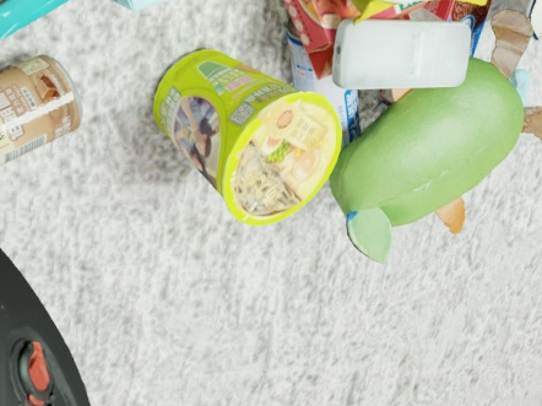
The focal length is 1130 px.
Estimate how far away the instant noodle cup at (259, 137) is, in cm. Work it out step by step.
Edge pixels: (189, 52), (312, 198)
Actual span across the line of sight: about 14.9 cm
Span in the image = sqrt((312 - 189)^2 + (198 - 52)^2) = 191 px
Depth = focal length * actual span / span in the image = 1130 * 14.9 / 191 = 88.2 cm
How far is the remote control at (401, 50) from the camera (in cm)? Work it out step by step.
Edge pixels: (332, 55), (470, 55)
Actual span across the line of sight: about 11.1 cm
Span in the image = 470 - 332 = 138 px
Depth = focal length * actual span / span in the image = 1130 * 11.1 / 138 = 90.9 cm
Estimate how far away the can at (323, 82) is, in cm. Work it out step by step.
Edge pixels: (286, 38), (359, 122)
Actual span across the line of sight: about 9.8 cm
Span in the image = sqrt((359 - 286)^2 + (122 - 38)^2) = 111 px
Depth = focal length * actual span / span in the image = 1130 * 9.8 / 111 = 99.8 cm
